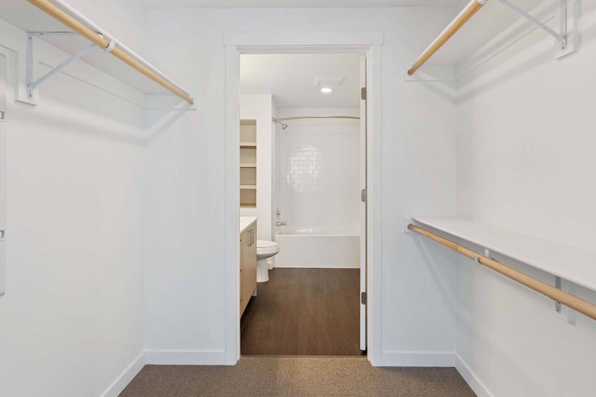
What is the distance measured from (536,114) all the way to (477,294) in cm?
100

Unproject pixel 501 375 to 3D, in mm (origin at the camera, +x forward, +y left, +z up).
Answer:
(1661, -960, -836)

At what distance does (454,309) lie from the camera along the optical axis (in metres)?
2.17

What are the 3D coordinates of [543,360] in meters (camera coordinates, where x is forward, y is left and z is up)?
(1.36, -0.95, -0.62)

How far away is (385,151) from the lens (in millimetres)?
2153

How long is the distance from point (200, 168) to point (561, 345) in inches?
76.4

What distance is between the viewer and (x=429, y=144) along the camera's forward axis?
2.15 m

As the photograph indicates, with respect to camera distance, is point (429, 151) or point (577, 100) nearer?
point (577, 100)

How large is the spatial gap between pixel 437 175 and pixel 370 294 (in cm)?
84

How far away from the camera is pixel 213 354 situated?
2204 mm

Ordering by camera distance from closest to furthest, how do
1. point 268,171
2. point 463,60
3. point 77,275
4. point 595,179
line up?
point 595,179
point 77,275
point 463,60
point 268,171

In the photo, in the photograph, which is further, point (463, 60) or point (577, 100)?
point (463, 60)

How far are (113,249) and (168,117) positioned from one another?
853mm

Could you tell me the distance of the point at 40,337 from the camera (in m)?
1.35

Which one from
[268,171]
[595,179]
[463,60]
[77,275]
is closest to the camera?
[595,179]

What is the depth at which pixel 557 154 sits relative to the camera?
1.27 metres

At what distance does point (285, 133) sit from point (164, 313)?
3.63 metres

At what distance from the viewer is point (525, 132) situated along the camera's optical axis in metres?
1.46

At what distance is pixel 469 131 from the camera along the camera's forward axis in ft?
6.46

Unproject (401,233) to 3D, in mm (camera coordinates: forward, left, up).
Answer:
(2172, -642, -215)

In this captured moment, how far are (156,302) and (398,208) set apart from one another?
1626mm

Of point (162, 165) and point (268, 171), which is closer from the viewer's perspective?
point (162, 165)

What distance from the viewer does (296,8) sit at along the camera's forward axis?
83.9 inches
